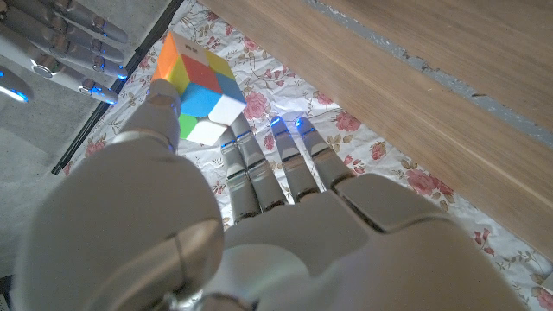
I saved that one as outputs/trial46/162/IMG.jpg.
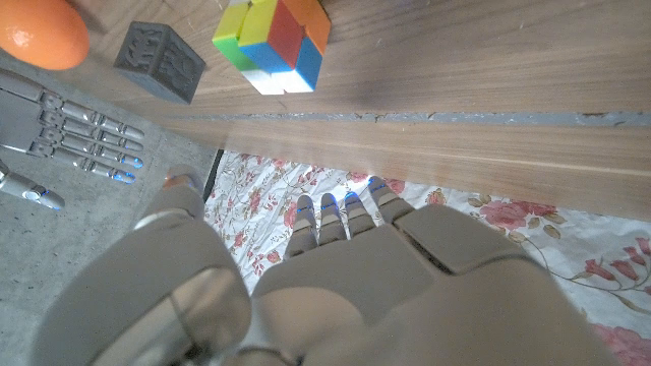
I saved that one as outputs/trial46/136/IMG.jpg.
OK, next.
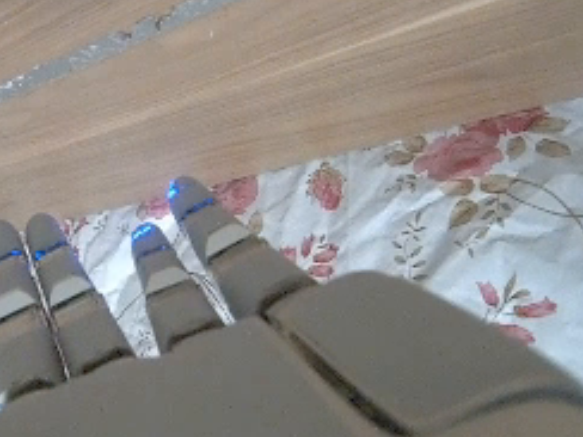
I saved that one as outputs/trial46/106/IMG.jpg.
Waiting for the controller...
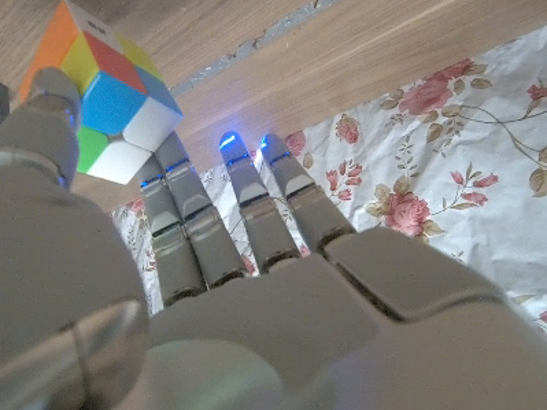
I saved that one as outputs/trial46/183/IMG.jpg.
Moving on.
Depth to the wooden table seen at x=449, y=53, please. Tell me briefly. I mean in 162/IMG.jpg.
Looks like 19.5cm.
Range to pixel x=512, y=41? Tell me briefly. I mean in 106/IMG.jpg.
Roughly 43.9cm.
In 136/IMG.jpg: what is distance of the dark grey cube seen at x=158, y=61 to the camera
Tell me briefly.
23.1cm.
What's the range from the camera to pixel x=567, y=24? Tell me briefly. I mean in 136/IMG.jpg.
11.8cm or so.
